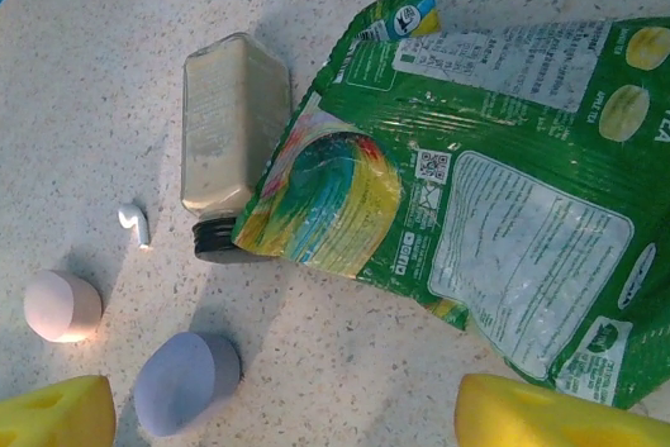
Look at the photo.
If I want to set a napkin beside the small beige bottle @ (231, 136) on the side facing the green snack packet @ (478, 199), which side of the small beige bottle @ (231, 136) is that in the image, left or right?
right
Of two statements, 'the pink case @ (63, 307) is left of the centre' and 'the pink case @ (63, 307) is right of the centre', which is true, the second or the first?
the first
